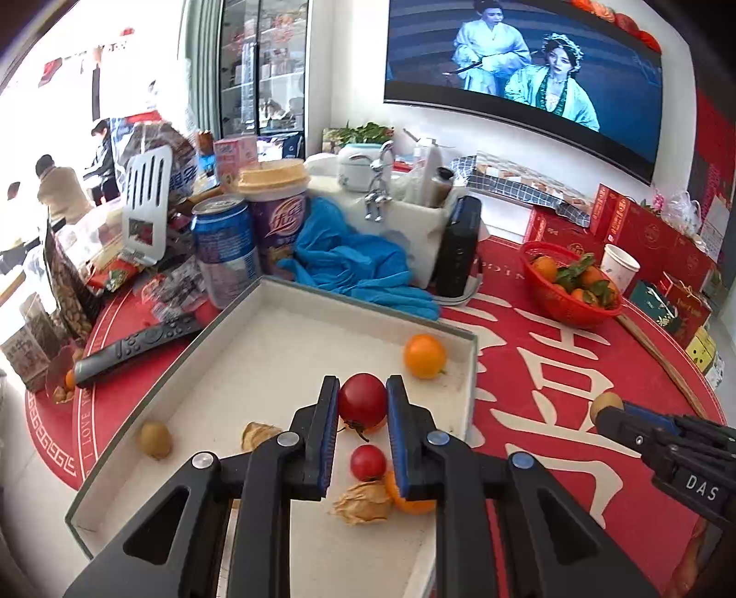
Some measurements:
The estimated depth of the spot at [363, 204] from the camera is 27.9 cm.
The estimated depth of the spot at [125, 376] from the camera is 20.0 cm.
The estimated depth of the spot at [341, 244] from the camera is 30.9 cm.
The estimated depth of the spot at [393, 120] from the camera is 157.6 cm.
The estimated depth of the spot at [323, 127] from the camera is 170.5 cm.
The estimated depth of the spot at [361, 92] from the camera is 152.0 cm.
